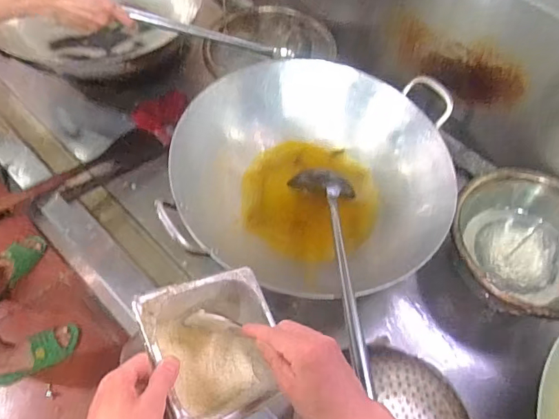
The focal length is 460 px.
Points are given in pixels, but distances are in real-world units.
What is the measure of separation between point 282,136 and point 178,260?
0.332 m

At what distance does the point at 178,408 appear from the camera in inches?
18.28

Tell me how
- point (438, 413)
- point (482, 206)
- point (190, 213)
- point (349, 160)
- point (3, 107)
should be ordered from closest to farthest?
point (438, 413)
point (190, 213)
point (482, 206)
point (349, 160)
point (3, 107)

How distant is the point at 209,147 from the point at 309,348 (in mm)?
490

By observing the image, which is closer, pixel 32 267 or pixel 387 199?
pixel 387 199

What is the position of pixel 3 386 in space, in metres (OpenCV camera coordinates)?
(-0.861, 0.551, 1.452)

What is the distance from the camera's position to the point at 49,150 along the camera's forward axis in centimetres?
106.3

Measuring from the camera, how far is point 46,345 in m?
1.508

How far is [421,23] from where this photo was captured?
90.7 centimetres

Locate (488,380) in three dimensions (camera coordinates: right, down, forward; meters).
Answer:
(0.351, 0.286, 0.774)

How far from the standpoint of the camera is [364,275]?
813 millimetres

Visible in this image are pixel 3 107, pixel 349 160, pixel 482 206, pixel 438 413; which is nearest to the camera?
pixel 438 413

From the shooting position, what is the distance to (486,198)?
2.791ft

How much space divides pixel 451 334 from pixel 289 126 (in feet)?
1.701

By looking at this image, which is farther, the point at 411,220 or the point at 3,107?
the point at 3,107

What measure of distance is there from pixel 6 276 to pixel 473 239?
1582 mm

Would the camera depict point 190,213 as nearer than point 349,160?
Yes

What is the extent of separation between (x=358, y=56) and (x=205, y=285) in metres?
0.691

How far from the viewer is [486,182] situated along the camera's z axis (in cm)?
85.1

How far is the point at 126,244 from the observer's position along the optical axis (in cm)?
93.2

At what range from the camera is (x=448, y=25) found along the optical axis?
2.845 feet

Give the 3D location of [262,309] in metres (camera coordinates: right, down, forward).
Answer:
(-0.022, 0.128, 0.592)

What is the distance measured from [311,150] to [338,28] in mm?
293
